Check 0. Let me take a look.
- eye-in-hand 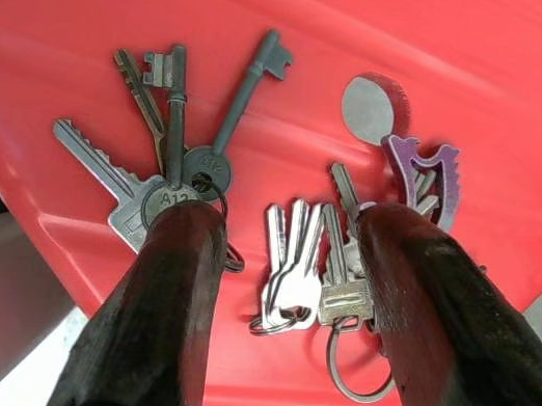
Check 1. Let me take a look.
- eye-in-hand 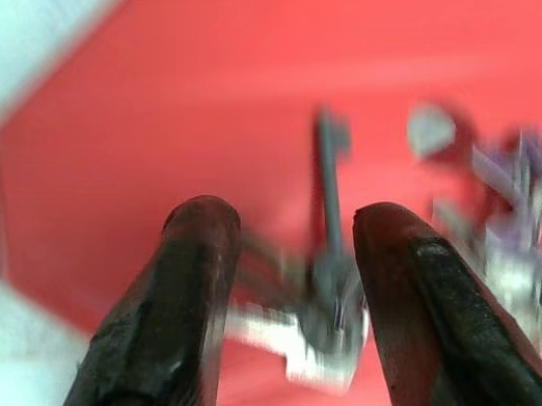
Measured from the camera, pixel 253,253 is 14cm away.
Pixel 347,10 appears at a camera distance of 16cm.
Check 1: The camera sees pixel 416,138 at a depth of 16cm.
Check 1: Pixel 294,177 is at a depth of 15cm.
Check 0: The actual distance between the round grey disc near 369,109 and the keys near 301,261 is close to 6cm.
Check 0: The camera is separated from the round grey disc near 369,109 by 16cm.
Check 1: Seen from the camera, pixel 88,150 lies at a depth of 13cm.
